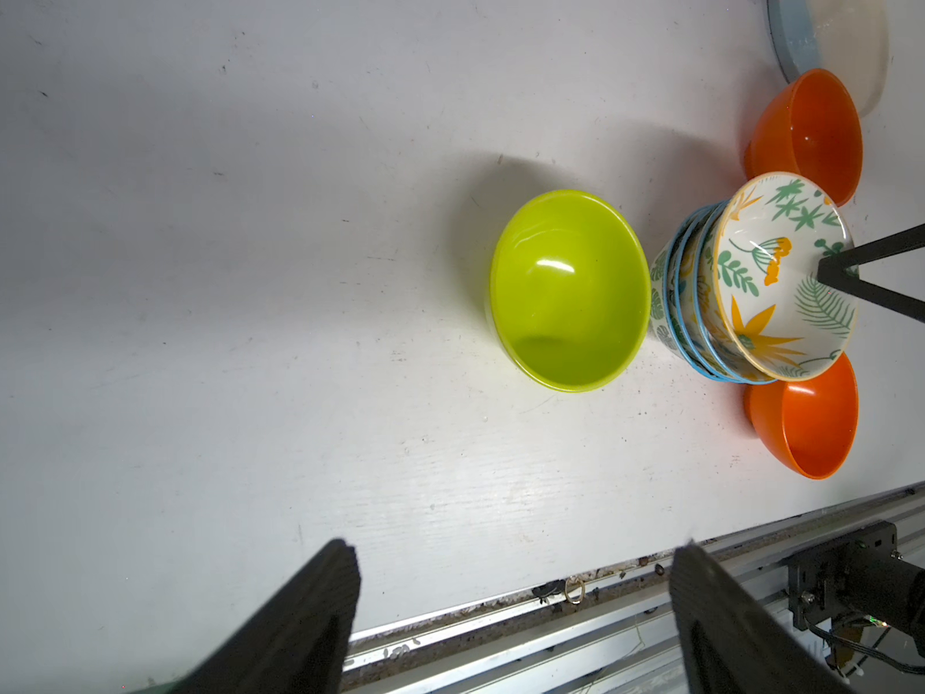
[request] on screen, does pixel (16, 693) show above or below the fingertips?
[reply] Below.
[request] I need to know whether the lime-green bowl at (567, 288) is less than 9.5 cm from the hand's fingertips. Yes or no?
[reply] No.
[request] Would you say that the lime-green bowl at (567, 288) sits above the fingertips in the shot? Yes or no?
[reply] Yes.
